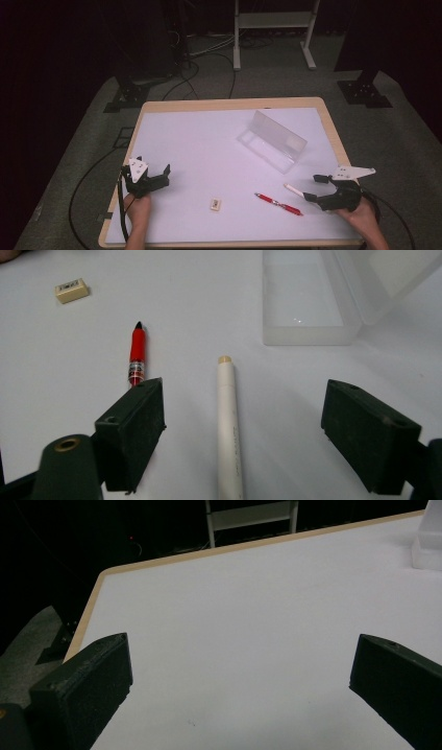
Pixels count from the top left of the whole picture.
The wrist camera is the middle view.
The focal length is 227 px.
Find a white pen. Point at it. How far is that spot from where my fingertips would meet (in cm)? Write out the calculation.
Where the fingertips would meet: at (238, 388), depth ≈ 11.2 cm
White pen: at (229, 422), depth ≈ 14.3 cm
Ahead = object depth - fingertip depth = 14.3 - 11.2 = 3.1 cm
Right of the fingertips ≈ -0.3 cm
Down from the fingertips ≈ 2.3 cm
Distance = √(ahead² + right² + down²) = √(3.1² + (-0.3)² + 2.3²) = 3.9 cm
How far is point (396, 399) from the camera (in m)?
0.15
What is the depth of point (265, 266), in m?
0.26
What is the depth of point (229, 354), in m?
0.19
